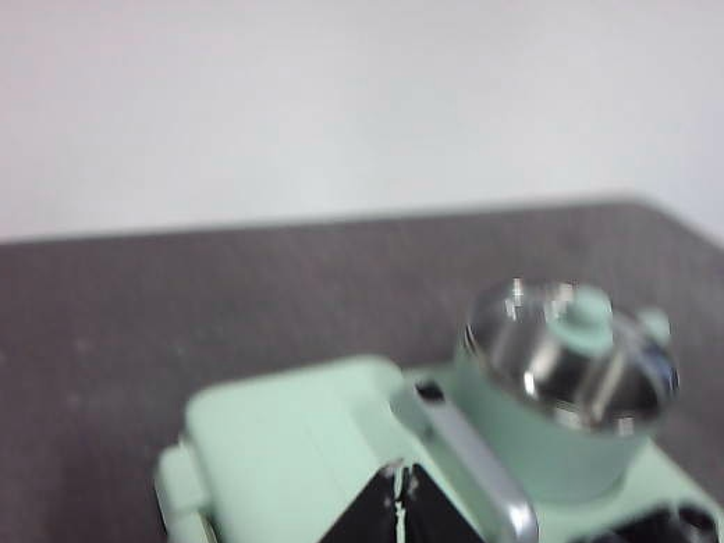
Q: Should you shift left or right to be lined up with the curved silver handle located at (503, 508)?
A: Right
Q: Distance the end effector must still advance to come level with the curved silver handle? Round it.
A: 20 centimeters
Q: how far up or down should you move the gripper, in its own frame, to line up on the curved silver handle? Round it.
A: Down: 15 centimeters
